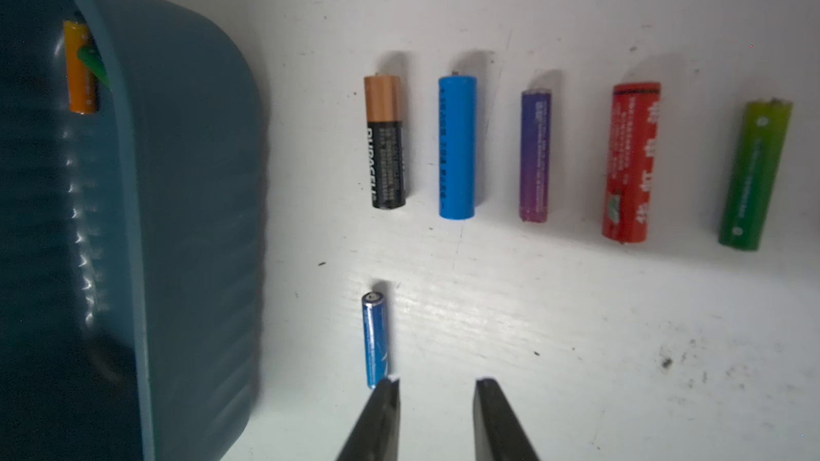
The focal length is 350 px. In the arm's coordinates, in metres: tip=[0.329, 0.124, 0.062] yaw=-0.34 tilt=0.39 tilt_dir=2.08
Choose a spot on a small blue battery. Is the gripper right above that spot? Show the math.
Small blue battery: at (456, 102)
Going straight down, the gripper lands at: (467, 301)
Gap right in the image ≈ -0.004 m
Gap up in the image ≈ 0.076 m
Image right, in the arm's axes = (cos(yaw), sin(yaw)) = (cos(-0.34), sin(-0.34)) = (0.943, -0.333)
Image up, in the arm's axes = (-sin(yaw), cos(yaw)) = (0.333, 0.943)
Move = gap right * image right + gap up * image up = -0.004 * (0.943, -0.333) + 0.076 * (0.333, 0.943) = (0.022, 0.073) m
New position = tip + move = (0.329, 0.124) + (0.022, 0.073) = (0.351, 0.197) m
Length of the move = sqrt(0.022^2 + 0.073^2) = 0.076 m
Lined up (within 0.02 m)? 0.076 >= 0.02, so no
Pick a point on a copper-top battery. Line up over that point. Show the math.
Copper-top battery: at (384, 123)
Going straight down, the gripper lands at: (467, 301)
Gap right in the image ≈ -0.031 m
Gap up in the image ≈ 0.070 m
Image right, in the arm's axes = (cos(yaw), sin(yaw)) = (cos(-0.34), sin(-0.34)) = (0.943, -0.333)
Image up, in the arm's axes = (-sin(yaw), cos(yaw)) = (0.333, 0.943)
Move = gap right * image right + gap up * image up = -0.031 * (0.943, -0.333) + 0.070 * (0.333, 0.943) = (-0.006, 0.076) m
New position = tip + move = (0.329, 0.124) + (-0.006, 0.076) = (0.323, 0.200) m
Length of the move = sqrt((-0.006)^2 + 0.076^2) = 0.076 m
Already lined up (within 0.02 m)? 0.076 >= 0.02, so no
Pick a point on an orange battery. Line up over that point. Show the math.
Orange battery: at (76, 31)
Going straight down, the gripper lands at: (467, 301)
Gap right in the image ≈ -0.195 m
Gap up in the image ≈ 0.110 m
Image right, in the arm's axes = (cos(yaw), sin(yaw)) = (cos(-0.34), sin(-0.34)) = (0.943, -0.333)
Image up, in the arm's axes = (-sin(yaw), cos(yaw)) = (0.333, 0.943)
Move = gap right * image right + gap up * image up = -0.195 * (0.943, -0.333) + 0.110 * (0.333, 0.943) = (-0.147, 0.169) m
New position = tip + move = (0.329, 0.124) + (-0.147, 0.169) = (0.182, 0.293) m
Length of the move = sqrt((-0.147)^2 + 0.169^2) = 0.224 m
Already lined up (within 0.02 m)? 0.224 >= 0.02, so no
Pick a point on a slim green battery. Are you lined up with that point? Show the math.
Slim green battery: at (767, 115)
Going straight down, the gripper lands at: (467, 301)
Gap right in the image ≈ 0.087 m
Gap up in the image ≈ 0.072 m
Image right, in the arm's axes = (cos(yaw), sin(yaw)) = (cos(-0.34), sin(-0.34)) = (0.943, -0.333)
Image up, in the arm's axes = (-sin(yaw), cos(yaw)) = (0.333, 0.943)
Move = gap right * image right + gap up * image up = 0.087 * (0.943, -0.333) + 0.072 * (0.333, 0.943) = (0.106, 0.039) m
New position = tip + move = (0.329, 0.124) + (0.106, 0.039) = (0.435, 0.163) m
Length of the move = sqrt(0.106^2 + 0.039^2) = 0.113 m
Lined up (within 0.02 m)? 0.113 >= 0.02, so no
